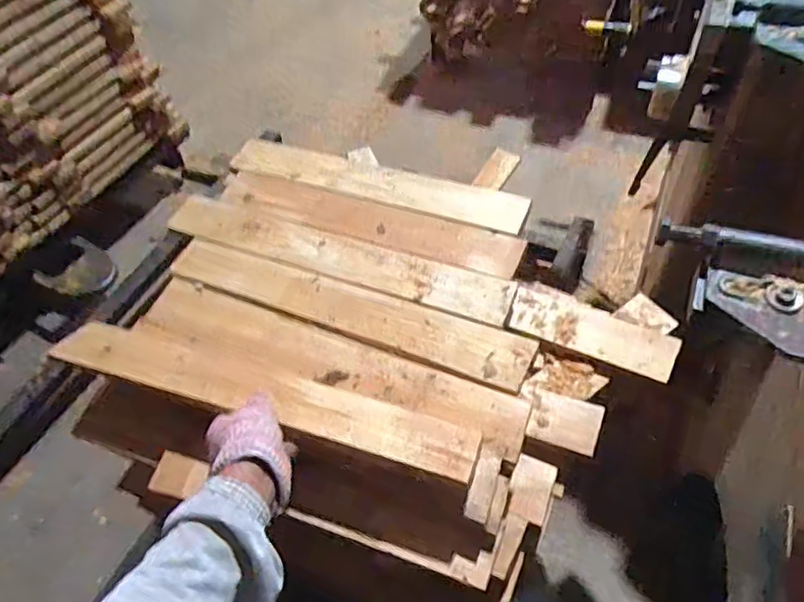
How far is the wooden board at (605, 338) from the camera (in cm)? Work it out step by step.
Opposite edges: (512, 302), (675, 361)
Actual span ≈ 24.2 cm
Apparent span = √((675 − 512)² + (361 − 302)²) = 173 px
Focal length ≈ 590 px
Depth = focal length × actual span ÷ apparent span = 590 × 24.2 ÷ 173 = 82.5 cm
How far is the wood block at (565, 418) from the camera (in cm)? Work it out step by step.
Opposite edges: (526, 395), (603, 417)
Actual span ≈ 10.2 cm
Apparent span = √((603 − 526)² + (417 − 395)²) = 80 px
Depth = focal length × actual span ÷ apparent span = 590 × 10.2 ÷ 80 = 75.2 cm
